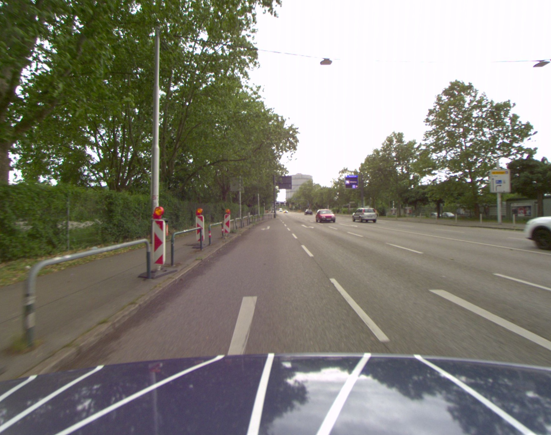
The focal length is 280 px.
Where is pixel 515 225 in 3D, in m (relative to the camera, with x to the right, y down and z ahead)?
(16.79, 0.55, 20.15)

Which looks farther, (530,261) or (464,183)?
(464,183)

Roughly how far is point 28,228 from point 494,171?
28.3 m

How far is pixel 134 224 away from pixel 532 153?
28.8 m

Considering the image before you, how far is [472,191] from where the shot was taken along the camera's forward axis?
100ft

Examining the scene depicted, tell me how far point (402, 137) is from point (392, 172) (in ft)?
18.0

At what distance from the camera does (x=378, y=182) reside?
47832mm

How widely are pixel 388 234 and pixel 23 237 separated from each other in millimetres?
15758

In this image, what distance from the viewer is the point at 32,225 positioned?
779 centimetres

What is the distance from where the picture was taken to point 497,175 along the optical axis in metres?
22.4

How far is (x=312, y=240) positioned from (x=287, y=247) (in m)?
2.43

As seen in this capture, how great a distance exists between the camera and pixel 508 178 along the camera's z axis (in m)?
22.4

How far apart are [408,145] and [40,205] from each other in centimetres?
4482

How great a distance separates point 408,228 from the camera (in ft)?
68.3

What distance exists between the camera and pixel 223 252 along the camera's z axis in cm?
1161

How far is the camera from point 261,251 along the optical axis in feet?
38.1

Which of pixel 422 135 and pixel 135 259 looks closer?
pixel 135 259

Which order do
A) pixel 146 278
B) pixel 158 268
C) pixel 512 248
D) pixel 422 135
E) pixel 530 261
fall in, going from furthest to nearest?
pixel 422 135
pixel 512 248
pixel 530 261
pixel 158 268
pixel 146 278

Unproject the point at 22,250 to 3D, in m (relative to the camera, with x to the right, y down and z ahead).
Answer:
(-6.68, 0.86, 7.45)

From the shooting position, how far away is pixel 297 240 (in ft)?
48.0

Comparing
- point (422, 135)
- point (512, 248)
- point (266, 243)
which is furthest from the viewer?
point (422, 135)

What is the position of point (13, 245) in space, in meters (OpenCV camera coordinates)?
(-6.52, 0.70, 7.04)

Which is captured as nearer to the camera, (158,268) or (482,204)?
(158,268)
